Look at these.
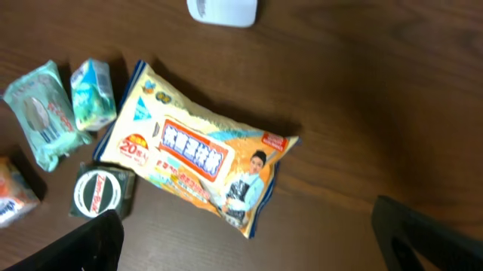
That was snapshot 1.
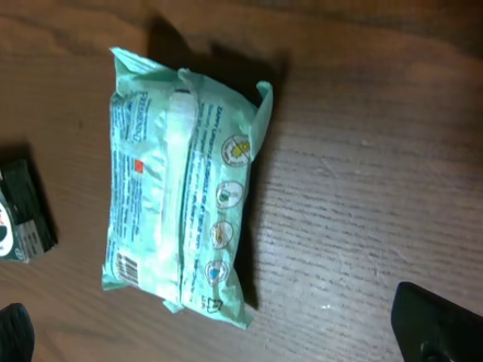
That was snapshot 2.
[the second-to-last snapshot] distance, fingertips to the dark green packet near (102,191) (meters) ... 0.257
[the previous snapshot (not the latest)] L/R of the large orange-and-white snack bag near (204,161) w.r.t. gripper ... left
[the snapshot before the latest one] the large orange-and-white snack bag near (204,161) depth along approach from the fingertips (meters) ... 0.163
